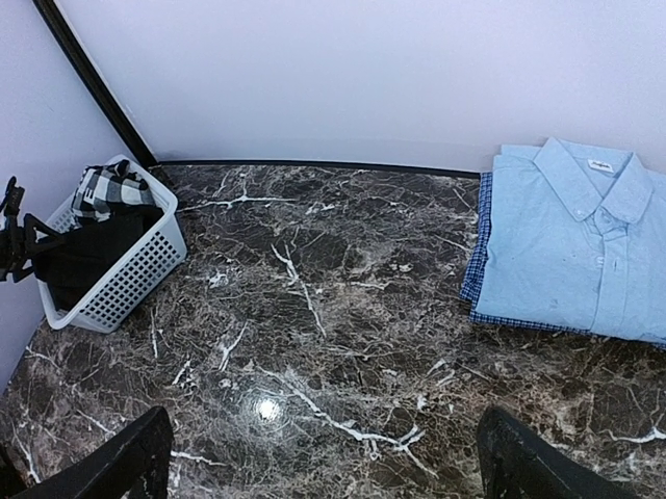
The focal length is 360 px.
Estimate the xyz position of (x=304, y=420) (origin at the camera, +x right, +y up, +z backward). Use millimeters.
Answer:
(-20, -177, -343)

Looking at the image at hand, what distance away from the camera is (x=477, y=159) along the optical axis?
0.49m

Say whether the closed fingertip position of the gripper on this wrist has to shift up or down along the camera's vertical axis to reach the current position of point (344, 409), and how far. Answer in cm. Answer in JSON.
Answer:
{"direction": "down", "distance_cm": 11.0}

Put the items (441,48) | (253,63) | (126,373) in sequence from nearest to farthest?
(441,48)
(126,373)
(253,63)

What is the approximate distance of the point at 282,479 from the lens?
1.007ft

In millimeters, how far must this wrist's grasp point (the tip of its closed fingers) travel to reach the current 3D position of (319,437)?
272

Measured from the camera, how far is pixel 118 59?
1.874 feet

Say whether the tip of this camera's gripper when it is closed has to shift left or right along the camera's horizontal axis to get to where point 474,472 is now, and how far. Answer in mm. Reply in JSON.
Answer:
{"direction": "right", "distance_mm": 139}

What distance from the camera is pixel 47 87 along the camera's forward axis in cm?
54.2

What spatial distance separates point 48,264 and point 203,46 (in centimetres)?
42.5

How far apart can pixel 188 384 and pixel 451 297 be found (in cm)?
33.3

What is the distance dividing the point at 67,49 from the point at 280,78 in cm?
51.2

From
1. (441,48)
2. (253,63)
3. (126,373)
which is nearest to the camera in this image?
(441,48)

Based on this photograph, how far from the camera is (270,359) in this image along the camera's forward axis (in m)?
0.40

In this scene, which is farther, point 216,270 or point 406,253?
point 216,270

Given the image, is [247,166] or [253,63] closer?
[253,63]

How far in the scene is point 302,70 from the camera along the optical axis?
0.48 metres

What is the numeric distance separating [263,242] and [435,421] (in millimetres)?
336

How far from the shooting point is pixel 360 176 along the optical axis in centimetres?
54.6

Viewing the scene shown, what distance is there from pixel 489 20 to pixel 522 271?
287mm

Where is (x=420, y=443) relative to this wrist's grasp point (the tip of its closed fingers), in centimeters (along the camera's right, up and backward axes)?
(9.2, -13.3, -20.5)

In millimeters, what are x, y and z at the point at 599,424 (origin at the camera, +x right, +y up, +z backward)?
(271, -171, -247)

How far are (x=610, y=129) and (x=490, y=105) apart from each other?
0.569ft

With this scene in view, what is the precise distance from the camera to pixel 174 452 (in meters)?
0.35

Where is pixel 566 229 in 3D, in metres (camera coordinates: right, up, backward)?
(0.257, 0.022, -0.317)

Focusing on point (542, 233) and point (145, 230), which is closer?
point (542, 233)

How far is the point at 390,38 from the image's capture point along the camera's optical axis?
39.1cm
